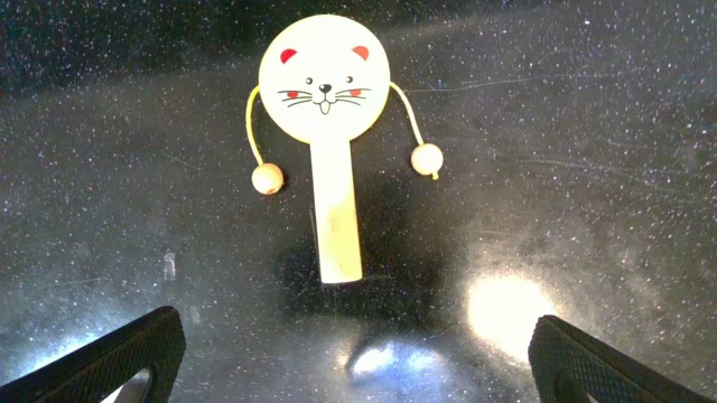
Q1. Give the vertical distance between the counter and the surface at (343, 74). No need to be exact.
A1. 18 millimeters

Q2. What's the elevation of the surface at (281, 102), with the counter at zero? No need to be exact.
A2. 19 millimeters

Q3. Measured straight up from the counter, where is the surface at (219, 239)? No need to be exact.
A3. 0 millimeters

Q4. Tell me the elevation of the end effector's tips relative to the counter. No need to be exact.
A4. 46 millimeters

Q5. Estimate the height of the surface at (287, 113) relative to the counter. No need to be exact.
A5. 19 millimeters

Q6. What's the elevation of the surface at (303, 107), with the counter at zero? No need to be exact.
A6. 19 millimeters

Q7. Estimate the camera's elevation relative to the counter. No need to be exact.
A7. 146 millimeters

